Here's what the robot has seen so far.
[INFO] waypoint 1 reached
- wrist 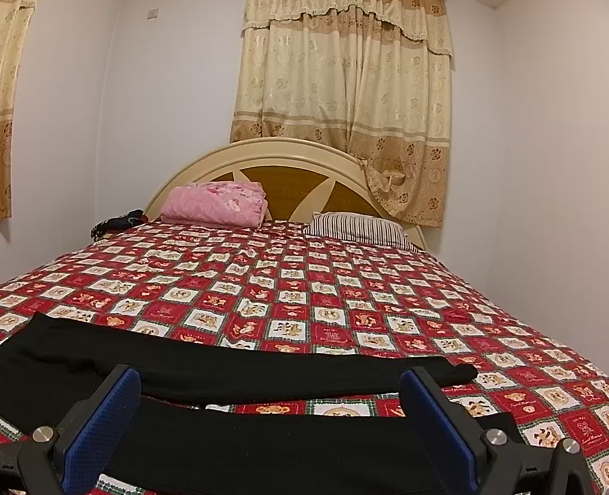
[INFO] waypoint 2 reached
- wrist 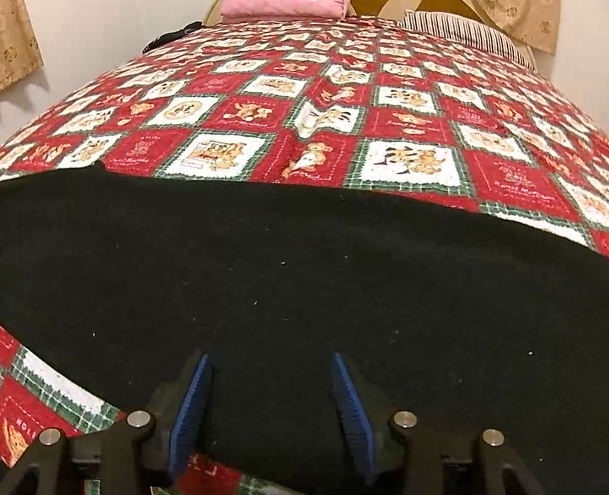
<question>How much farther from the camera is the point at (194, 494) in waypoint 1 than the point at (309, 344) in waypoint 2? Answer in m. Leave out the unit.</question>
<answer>0.103</answer>
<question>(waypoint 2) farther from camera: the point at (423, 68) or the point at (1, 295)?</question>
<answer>point at (423, 68)</answer>
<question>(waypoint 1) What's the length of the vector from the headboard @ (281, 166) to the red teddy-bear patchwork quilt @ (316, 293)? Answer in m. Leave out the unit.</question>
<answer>1.300</answer>
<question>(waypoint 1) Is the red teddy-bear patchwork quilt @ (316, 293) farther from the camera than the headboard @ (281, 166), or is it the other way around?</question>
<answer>headboard</answer>
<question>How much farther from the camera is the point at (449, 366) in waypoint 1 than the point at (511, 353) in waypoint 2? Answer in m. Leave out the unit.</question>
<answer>0.381</answer>
